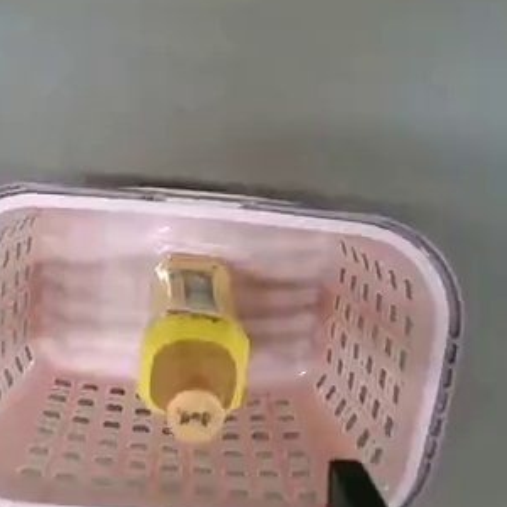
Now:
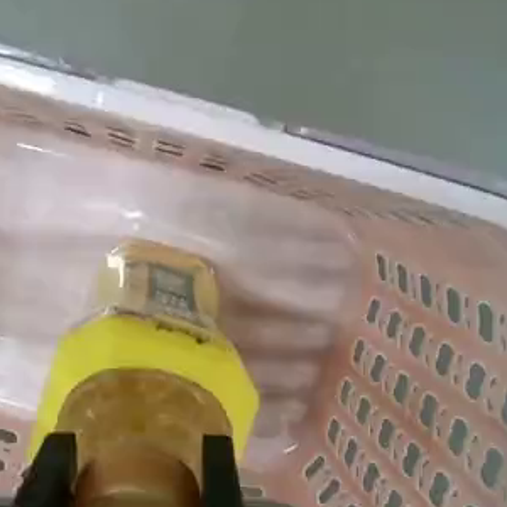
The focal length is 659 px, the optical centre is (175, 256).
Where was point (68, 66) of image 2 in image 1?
[141, 194]
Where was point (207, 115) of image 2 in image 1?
[213, 206]
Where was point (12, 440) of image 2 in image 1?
[123, 393]
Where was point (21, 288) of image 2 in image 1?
[111, 295]
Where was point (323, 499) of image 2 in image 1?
[327, 398]
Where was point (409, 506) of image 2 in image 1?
[370, 392]
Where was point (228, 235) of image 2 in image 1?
[241, 239]
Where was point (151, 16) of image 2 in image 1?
[167, 105]
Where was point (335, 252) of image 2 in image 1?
[313, 239]
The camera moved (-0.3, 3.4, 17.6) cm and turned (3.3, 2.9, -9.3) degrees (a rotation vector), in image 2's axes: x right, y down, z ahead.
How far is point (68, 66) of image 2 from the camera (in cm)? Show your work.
Match in image 1: (141, 194)
Lens distortion: small
With the camera's turn undone = (141, 194) rotated by (-3.3, -2.9, 9.3) degrees = (115, 224)
Disparity in y = 224 - 66 = 158 px
Pixels from centre = 224 - 256 = -32 px
Depth = (focal length * move down - pixels from centre * move ahead) / disparity = (659 * 3.4 - (-32) * 17.6) / 158 = (2240.6 - (-563.2)) / 158 = 2803.8 / 158 = 17.7 cm
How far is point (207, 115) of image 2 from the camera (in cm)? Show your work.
Match in image 1: (213, 206)
Lens distortion: small
With the camera's turn undone = (213, 206) rotated by (-3.3, -2.9, 9.3) degrees = (184, 248)
Disparity in y = 248 - 115 = 133 px
Pixels from centre = 248 - 256 = -8 px
Depth = (focal length * move down - pixels from centre * move ahead) / disparity = (659 * 3.4 - (-8) * 17.6) / 133 = (2240.6 - (-140.8)) / 133 = 2381.4 / 133 = 17.9 cm
